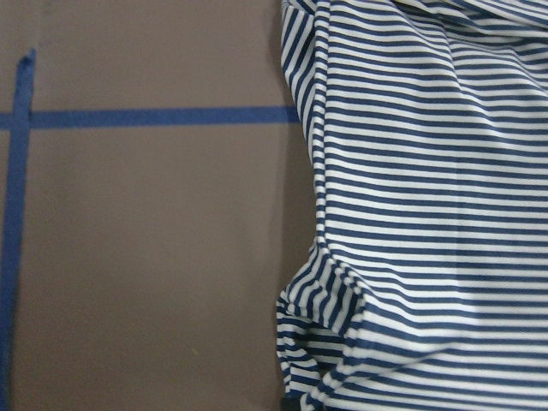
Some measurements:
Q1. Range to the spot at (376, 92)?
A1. 0.226 m.

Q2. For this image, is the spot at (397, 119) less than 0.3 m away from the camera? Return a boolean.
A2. True

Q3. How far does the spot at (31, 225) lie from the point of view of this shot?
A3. The depth is 0.203 m.

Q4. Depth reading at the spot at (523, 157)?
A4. The spot at (523, 157) sits about 0.227 m away.

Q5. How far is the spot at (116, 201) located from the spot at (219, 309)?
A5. Roughly 0.078 m.

